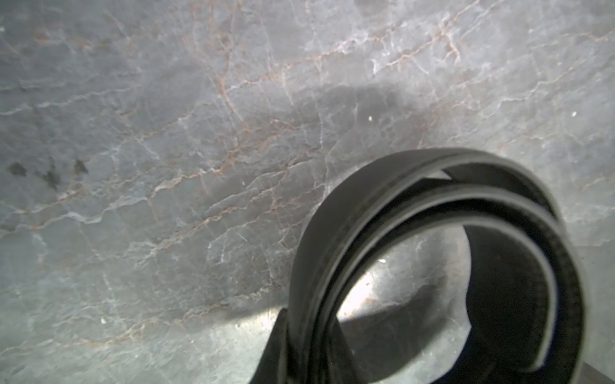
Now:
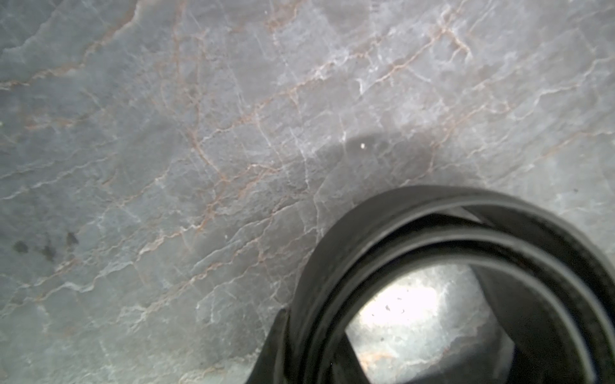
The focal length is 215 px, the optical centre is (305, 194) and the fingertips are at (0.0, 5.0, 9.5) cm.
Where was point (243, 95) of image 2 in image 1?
[272, 53]
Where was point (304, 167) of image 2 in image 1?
[320, 129]
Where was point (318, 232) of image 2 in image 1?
[325, 188]
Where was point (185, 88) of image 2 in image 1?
[218, 34]
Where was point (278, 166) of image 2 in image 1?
[297, 125]
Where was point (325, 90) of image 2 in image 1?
[345, 63]
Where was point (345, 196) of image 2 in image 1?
[351, 159]
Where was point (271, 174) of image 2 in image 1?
[291, 131]
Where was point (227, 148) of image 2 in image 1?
[253, 100]
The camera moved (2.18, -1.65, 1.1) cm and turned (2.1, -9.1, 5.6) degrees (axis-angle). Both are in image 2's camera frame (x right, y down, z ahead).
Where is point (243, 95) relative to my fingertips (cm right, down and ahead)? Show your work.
Same point in image 1: (272, 53)
Lens distortion: small
Without the rotation = (272, 53) rotated by (-2.1, 9.1, -5.6) degrees = (294, 68)
Disparity in x = 294 - 243 = 51 px
Pixels from centre = 294 - 305 = -11 px
Depth = (focal length × move right - pixels from centre × move ahead) / disparity = (215 × 2.18 - (-11) × 1.1) / 51 = (468.7 - (-12.1)) / 51 = 480.8 / 51 = 9.4 cm
Right of the camera ≈ -2.7 cm
Down from the camera ≈ -4.1 cm
From the fingertips = (right, down, depth) - fingertips = (-2.7, -4.1, 9.4) - (0.0, 5.0, 9.5) = (-2.7, -9.1, -0.1) cm
Would closing now pinch that exact spot? no
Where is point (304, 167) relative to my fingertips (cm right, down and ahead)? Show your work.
Same point in image 1: (320, 129)
Lens distortion: small
Without the rotation = (320, 129) rotated by (-2.1, 9.1, -5.6) degrees = (348, 133)
Disparity in x = 348 - 304 = 44 px
Pixels from centre = 348 - 305 = 43 px
Depth = (focal length × move right - pixels from centre × move ahead) / disparity = (215 × 2.18 - 43 × 1.1) / 44 = (468.7 - 47.3) / 44 = 421.4 / 44 = 9.6 cm
Right of the camera = (x - centre x) × depth / focal length = (304 - 305) × 9.6 / 215 = 0.0 cm
Down from the camera = (y - centre y) × depth / focal length = (167 - 194) × 9.6 / 215 = -1.2 cm
From the fingertips = (right, down, depth) - fingertips = (0.0, -1.2, 9.6) - (0.0, 5.0, 9.5) = (0.0, -6.2, 0.1) cm
Would closing now pinch that exact spot? no
